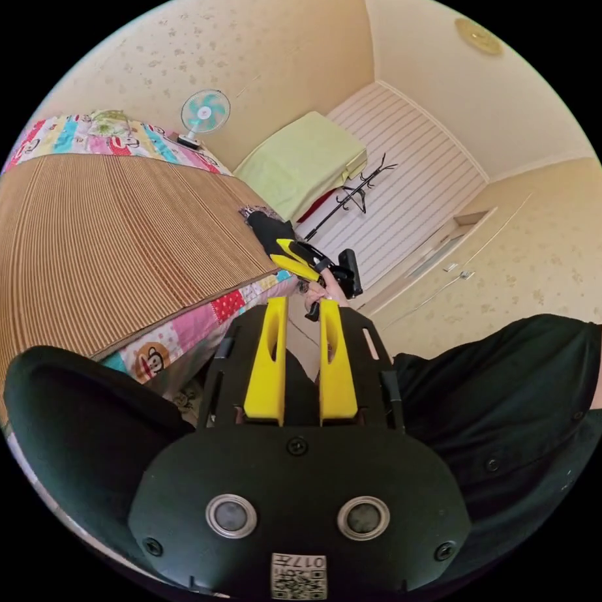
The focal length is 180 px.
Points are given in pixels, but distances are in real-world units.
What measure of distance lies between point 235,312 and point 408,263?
2.542 metres

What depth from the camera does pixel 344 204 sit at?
7.237 ft

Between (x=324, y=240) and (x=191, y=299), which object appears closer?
(x=191, y=299)

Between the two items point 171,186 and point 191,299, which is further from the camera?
point 171,186

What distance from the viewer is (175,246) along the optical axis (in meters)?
0.465

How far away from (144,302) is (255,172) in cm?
240.2

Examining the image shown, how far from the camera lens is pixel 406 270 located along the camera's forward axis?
234.6 cm

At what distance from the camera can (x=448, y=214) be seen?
188.5cm

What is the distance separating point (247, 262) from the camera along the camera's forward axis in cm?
69.8

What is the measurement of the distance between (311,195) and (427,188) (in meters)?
1.621

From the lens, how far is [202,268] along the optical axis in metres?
0.503

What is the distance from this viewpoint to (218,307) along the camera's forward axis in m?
0.476

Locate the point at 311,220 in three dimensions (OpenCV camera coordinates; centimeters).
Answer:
(14.7, -117.9, 256.2)

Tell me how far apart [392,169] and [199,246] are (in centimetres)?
265.6

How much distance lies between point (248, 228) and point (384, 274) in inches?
87.93

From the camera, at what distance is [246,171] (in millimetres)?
2026

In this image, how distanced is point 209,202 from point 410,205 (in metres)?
2.480

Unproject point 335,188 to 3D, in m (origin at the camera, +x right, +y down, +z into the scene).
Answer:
(0.459, -1.525, 2.211)

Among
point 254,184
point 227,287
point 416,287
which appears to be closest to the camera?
point 227,287

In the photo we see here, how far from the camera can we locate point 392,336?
3.987 ft

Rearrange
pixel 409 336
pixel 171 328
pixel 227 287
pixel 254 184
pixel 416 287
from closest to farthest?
pixel 171 328 → pixel 227 287 → pixel 409 336 → pixel 416 287 → pixel 254 184

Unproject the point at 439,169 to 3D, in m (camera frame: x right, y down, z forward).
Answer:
(1.884, -1.811, 1.684)

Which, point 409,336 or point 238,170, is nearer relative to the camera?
point 409,336
